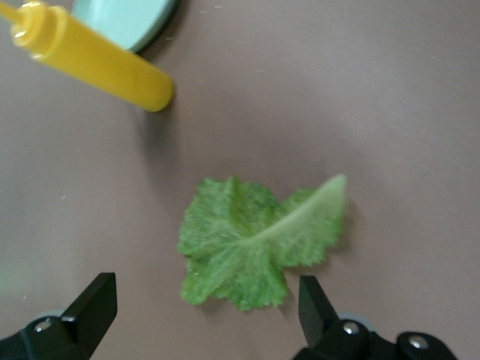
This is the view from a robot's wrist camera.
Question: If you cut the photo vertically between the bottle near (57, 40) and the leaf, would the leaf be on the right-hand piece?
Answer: Yes.

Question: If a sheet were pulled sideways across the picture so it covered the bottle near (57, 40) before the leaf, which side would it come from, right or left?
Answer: Left.

